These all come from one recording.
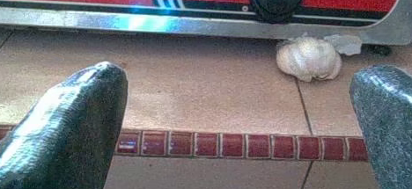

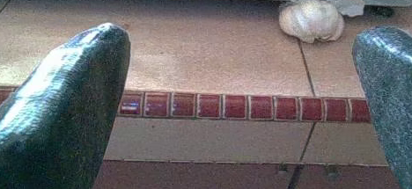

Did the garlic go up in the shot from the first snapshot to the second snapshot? Yes.
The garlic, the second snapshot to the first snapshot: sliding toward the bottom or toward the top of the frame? Toward the bottom.
